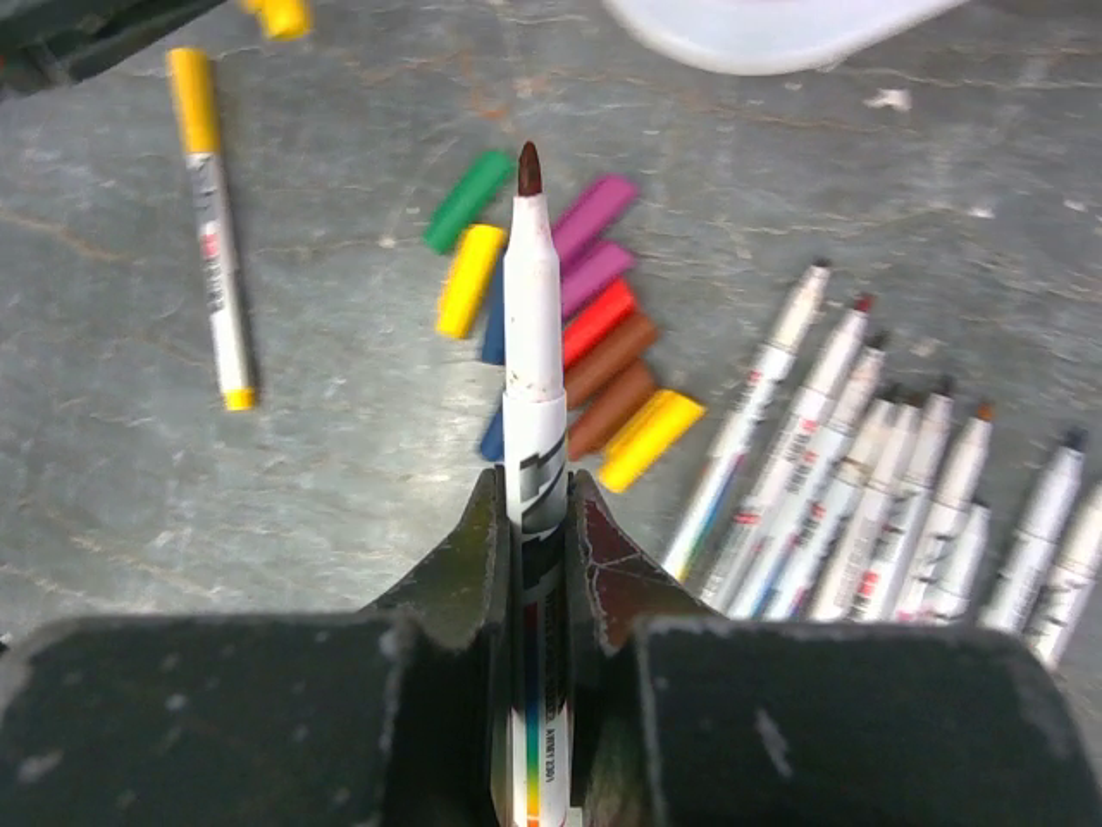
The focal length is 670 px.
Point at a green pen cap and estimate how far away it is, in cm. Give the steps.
Location: (491, 167)
Opposite edges: (429, 247), (503, 154)
Apparent span = sqrt((503 - 429)^2 + (247 - 154)^2) = 119 px
Actual span: about 4.1 cm
Depth = focal length * actual span / apparent span = 670 * 4.1 / 119 = 23.1 cm
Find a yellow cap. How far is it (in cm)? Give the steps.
Location: (479, 245)
Opposite edges: (449, 334), (487, 225)
Apparent span = sqrt((487 - 449)^2 + (334 - 225)^2) = 115 px
Actual span: about 4.0 cm
Depth = focal length * actual span / apparent span = 670 * 4.0 / 115 = 23.3 cm
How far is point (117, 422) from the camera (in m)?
0.281
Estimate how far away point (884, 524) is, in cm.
21.5
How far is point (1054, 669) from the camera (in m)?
0.216
